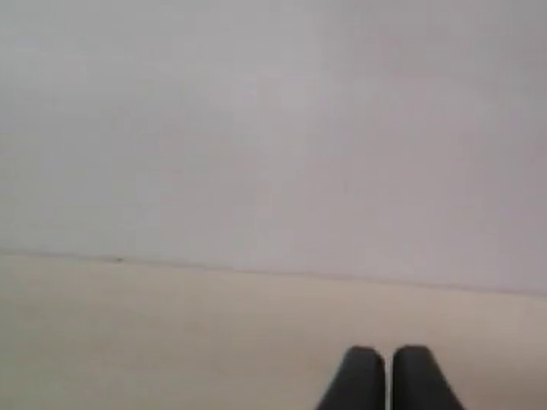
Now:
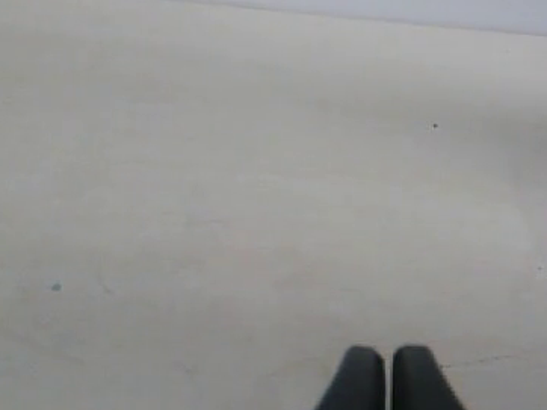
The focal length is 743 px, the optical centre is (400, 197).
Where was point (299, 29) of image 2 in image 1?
[309, 292]
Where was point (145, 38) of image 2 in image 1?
[166, 304]
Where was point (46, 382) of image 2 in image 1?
out of view
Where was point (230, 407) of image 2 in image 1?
out of view
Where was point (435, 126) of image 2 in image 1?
hidden
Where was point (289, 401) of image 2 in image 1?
out of view
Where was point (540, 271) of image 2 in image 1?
out of view
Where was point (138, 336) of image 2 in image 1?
out of view
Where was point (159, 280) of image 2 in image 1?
out of view
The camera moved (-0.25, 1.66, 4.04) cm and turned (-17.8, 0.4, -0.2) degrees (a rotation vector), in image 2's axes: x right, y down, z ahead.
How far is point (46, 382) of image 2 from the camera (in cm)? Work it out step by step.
In image 1: out of view, so can't triangulate
Depth ~ 30.8 cm
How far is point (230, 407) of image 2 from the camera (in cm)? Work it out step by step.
In image 1: out of view, so can't triangulate
Depth ~ 30.9 cm
